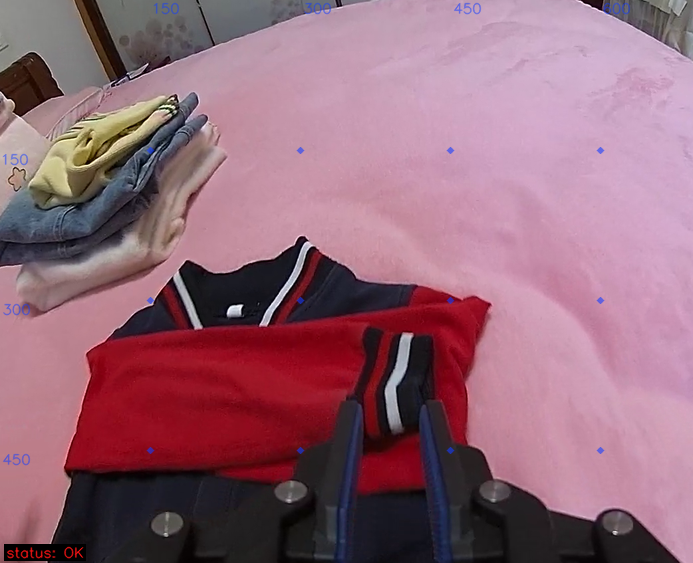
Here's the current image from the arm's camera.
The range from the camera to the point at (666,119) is 34.5 centimetres.
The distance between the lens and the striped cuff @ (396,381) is 21.9 centimetres.
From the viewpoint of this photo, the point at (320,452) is 9.1 centimetres away.
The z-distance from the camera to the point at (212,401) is 24.8 centimetres.
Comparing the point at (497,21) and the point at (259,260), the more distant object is the point at (497,21).
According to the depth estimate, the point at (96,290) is 42.4 centimetres from the camera.
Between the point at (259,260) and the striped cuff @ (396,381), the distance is 19.1 centimetres.
